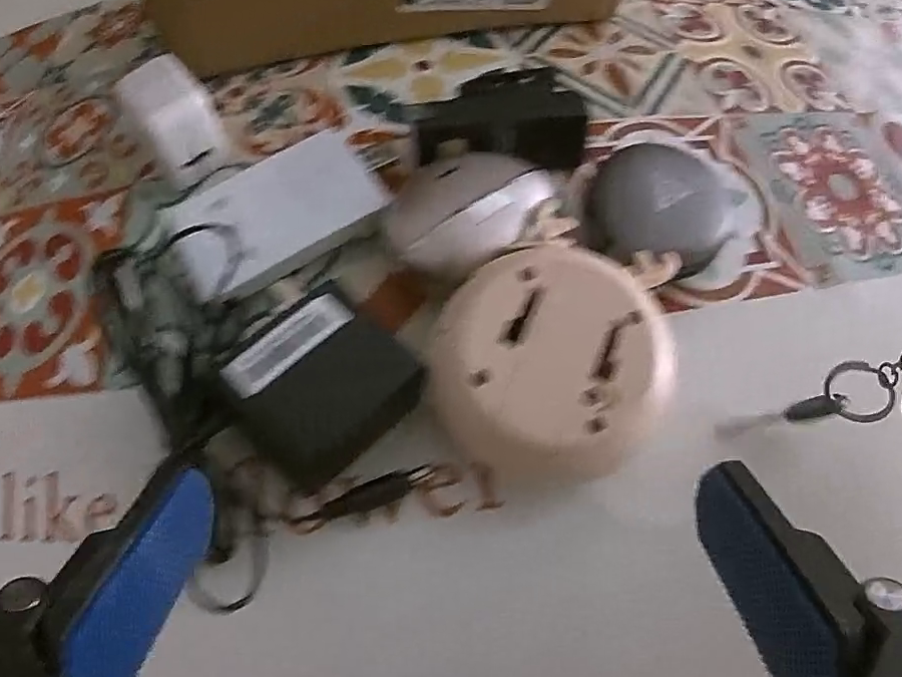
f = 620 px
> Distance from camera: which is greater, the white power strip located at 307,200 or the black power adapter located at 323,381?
white power strip
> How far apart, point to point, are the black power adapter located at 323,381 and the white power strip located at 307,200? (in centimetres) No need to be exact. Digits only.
8
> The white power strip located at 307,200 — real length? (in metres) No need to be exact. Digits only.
0.08
